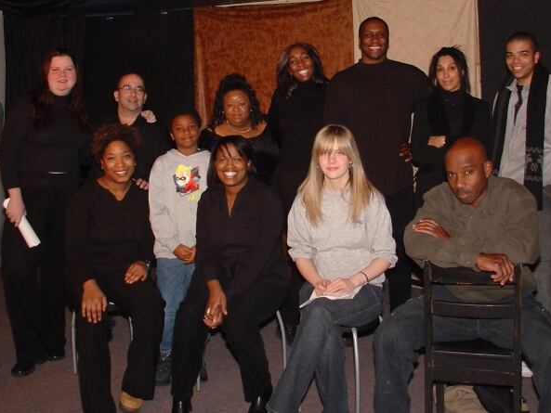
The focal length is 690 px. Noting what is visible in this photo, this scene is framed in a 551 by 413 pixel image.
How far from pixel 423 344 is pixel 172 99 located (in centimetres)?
420

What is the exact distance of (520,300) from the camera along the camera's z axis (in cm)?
278

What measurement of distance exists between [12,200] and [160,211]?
831mm

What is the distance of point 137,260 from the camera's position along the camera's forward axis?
3779mm

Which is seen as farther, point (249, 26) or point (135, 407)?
point (249, 26)

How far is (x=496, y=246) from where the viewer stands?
3.06 m

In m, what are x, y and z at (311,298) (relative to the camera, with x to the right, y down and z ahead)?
(0.18, 0.45, 3.35)

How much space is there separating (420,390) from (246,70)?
3.56 meters

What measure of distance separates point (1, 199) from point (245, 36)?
295 cm

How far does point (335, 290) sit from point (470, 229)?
27.0 inches

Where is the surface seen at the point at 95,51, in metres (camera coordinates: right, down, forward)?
(-1.77, -1.52, 6.80)

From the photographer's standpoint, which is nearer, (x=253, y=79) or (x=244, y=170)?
(x=244, y=170)

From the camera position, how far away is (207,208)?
369cm

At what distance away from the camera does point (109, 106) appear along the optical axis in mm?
6838

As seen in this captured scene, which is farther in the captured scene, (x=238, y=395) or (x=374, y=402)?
(x=238, y=395)

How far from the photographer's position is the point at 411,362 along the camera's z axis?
10.1 ft

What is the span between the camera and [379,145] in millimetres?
4172

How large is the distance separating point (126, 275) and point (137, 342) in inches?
15.1

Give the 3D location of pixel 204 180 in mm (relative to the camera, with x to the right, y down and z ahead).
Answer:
(-411, -151, 4029)

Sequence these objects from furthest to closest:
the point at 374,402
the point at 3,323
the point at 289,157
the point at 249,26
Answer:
the point at 249,26
the point at 3,323
the point at 289,157
the point at 374,402

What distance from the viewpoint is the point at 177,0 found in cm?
630

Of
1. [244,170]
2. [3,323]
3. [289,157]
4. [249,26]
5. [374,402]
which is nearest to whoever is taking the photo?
[374,402]

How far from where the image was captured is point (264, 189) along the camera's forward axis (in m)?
3.67
